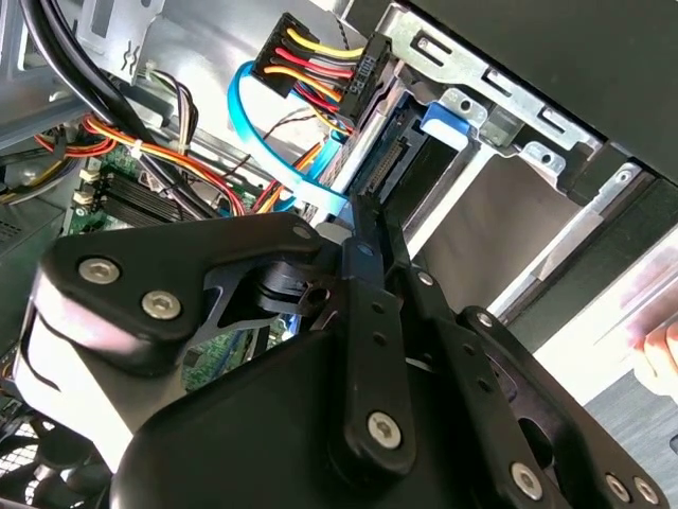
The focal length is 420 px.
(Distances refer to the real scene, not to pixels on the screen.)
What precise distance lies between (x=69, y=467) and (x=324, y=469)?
1.141 ft

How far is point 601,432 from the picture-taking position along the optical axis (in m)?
0.090

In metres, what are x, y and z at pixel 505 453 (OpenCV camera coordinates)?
(0.027, 0.033, 0.068)

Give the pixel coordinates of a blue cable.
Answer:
[247, 128]

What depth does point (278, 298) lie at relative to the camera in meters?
0.112

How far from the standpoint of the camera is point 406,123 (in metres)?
0.152

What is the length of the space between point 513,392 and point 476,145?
90mm

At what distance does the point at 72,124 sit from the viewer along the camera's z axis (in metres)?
0.271

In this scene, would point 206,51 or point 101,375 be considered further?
point 206,51

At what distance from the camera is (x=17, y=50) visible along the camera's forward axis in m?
0.186

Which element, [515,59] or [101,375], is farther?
[515,59]

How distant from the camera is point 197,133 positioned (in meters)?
0.309

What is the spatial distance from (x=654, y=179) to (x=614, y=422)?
2029 mm

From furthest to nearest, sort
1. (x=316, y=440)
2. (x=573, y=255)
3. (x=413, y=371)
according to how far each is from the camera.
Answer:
(x=573, y=255)
(x=413, y=371)
(x=316, y=440)

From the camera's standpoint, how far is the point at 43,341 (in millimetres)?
73

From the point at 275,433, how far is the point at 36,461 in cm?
35.7

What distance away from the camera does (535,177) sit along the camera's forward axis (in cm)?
21.5

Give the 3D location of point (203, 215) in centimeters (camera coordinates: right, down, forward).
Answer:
(-8.2, -2.2, 25.5)
